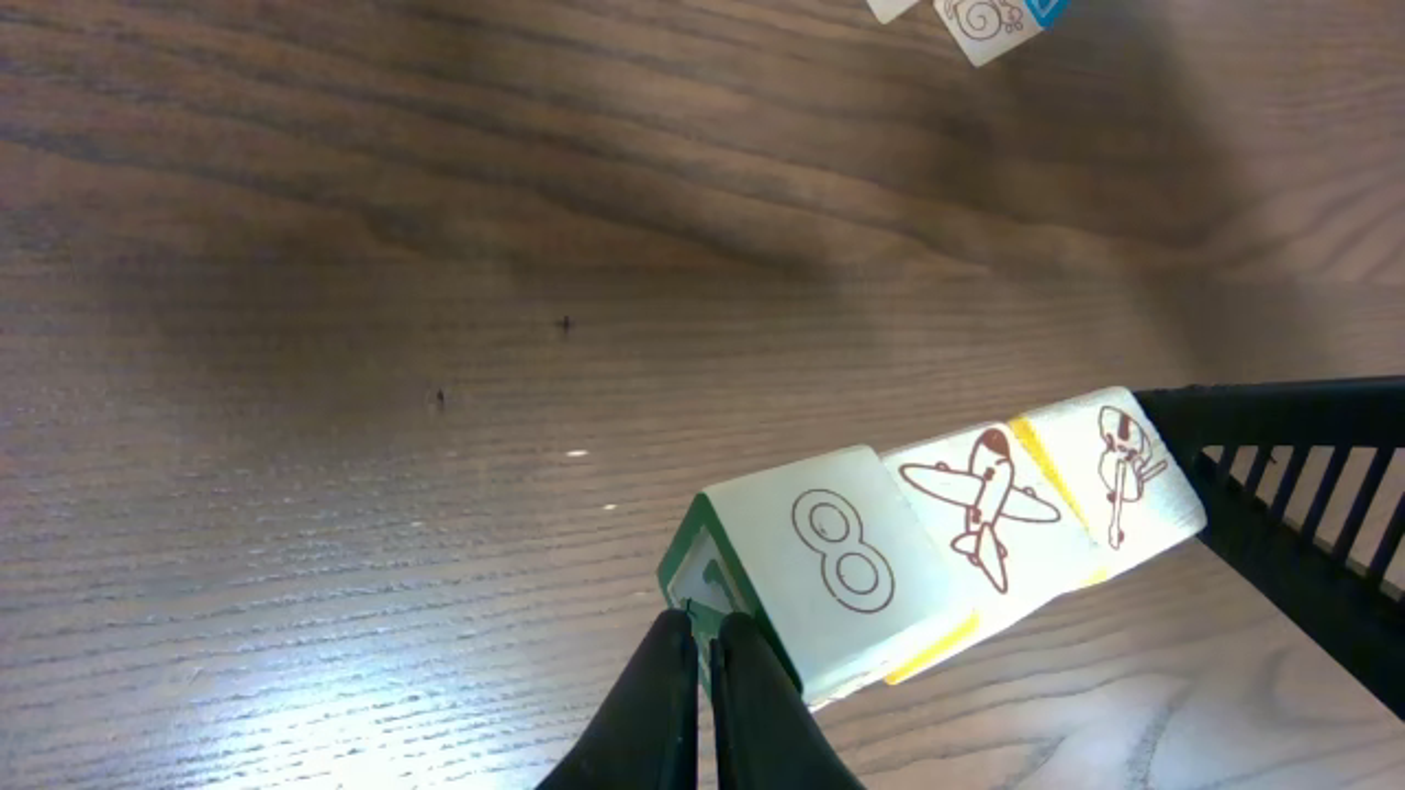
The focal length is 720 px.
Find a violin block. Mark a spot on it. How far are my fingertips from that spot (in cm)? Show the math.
Where the fingertips would meet: pixel (701, 648), depth ≈ 9.5 cm
Violin block: pixel (1089, 437), depth ≈ 12.5 cm
Forward = object depth - fingertip depth = 12.5 - 9.5 = 3.0 cm
Right of the fingertips ≈ 6.8 cm
Down from the fingertips ≈ -2.6 cm
Total distance = √(forward² + right² + down²) = √(3.0² + 6.8² + (-2.6)²) = 7.9 cm
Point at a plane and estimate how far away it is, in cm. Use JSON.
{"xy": [978, 490], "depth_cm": 11.2}
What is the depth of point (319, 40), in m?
0.173
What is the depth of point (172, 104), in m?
0.160
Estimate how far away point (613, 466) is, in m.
0.202
